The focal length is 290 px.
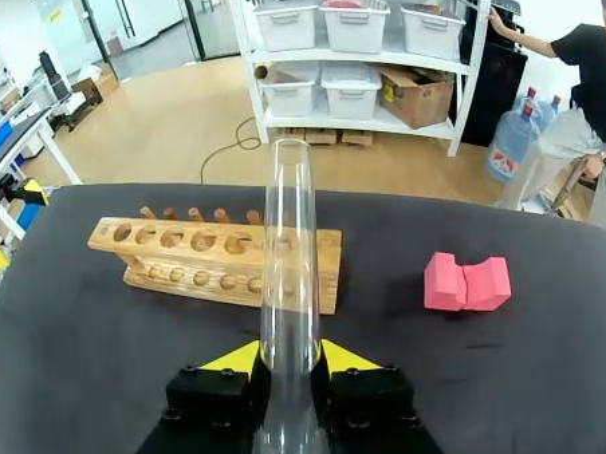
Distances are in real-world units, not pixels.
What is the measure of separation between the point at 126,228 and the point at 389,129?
1.477 meters

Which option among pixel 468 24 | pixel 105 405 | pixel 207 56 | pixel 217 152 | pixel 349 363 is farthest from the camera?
pixel 207 56

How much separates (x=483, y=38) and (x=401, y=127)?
69.7cm

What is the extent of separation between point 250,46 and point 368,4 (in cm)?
60.3

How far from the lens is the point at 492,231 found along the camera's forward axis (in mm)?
296

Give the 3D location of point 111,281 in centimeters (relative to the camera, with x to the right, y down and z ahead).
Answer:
(-23.7, 6.6, 28.9)

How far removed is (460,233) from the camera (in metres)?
0.298

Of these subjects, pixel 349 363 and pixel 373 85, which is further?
pixel 373 85

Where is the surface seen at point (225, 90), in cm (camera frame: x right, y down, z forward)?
(-68.3, -123.6, 227.3)

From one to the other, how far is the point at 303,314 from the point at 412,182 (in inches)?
56.62

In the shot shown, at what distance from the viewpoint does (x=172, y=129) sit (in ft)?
6.503

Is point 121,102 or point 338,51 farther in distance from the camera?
point 121,102

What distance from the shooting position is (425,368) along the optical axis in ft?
0.703

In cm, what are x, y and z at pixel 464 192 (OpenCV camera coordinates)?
(85.9, -19.4, 133.1)

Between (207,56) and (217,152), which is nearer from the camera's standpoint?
(217,152)

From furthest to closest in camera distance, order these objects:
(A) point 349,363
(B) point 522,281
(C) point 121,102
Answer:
1. (C) point 121,102
2. (B) point 522,281
3. (A) point 349,363

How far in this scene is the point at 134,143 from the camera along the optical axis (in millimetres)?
1952

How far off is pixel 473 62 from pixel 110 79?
4084 mm

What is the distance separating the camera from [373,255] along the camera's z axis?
0.291 m

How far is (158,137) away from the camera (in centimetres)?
194.2

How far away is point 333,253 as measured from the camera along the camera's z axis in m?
0.196

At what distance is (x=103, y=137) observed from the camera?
214.4cm

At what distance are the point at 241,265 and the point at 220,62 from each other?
337.8cm
